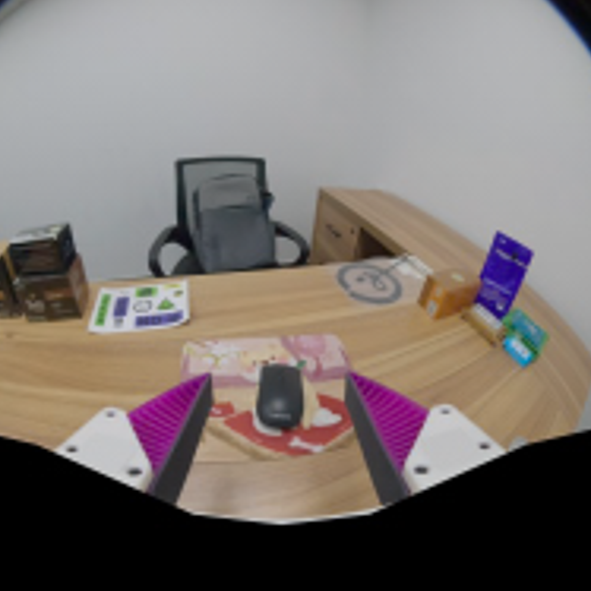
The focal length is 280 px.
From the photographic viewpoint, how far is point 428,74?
94.2 cm

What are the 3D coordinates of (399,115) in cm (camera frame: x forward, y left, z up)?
(125.2, -61.8, 101.2)

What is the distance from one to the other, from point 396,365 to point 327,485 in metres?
0.236

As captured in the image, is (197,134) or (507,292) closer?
(507,292)

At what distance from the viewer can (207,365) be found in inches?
15.06

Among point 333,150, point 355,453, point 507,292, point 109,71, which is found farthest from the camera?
point 333,150

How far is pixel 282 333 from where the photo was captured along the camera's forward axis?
1.520 ft

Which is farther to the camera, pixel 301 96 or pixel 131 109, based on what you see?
pixel 301 96

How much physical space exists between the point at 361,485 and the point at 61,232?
1.898 ft

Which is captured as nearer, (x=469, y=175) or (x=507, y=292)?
(x=507, y=292)

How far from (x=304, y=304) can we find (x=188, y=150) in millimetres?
1293

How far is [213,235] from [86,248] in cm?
107.3

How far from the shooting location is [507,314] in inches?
21.43

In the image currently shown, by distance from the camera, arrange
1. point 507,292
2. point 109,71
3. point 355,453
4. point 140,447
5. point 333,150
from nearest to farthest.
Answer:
point 140,447 < point 355,453 < point 507,292 < point 109,71 < point 333,150

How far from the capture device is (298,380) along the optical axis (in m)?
0.354

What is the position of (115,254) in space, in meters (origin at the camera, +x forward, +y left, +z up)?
(1.491, 1.155, 0.244)

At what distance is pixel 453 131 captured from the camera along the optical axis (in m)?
0.963

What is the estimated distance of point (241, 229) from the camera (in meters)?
1.068

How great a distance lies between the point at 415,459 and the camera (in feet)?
0.241

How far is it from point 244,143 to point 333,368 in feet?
4.727

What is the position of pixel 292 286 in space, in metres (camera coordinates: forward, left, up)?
(0.583, 0.006, 0.020)

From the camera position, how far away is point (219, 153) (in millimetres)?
1388

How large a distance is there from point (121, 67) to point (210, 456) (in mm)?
1733
